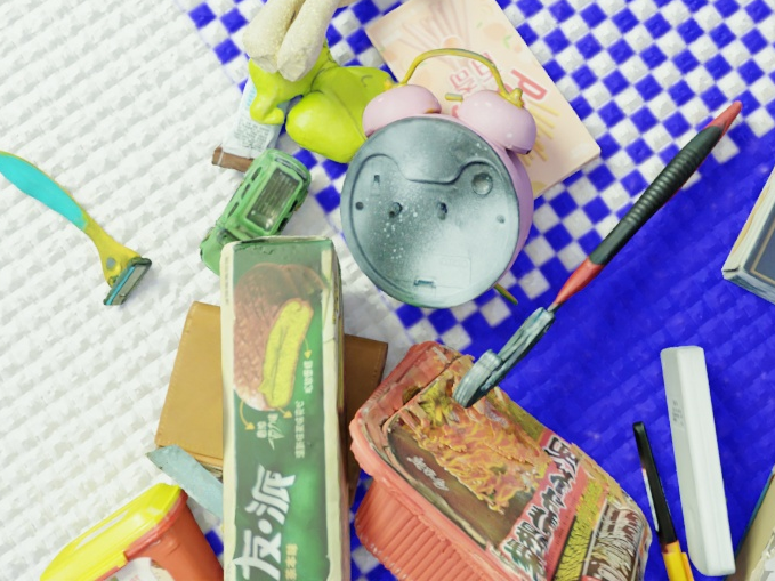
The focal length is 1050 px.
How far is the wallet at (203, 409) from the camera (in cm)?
66.3
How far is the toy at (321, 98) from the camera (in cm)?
68.4
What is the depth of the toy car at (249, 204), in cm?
67.2
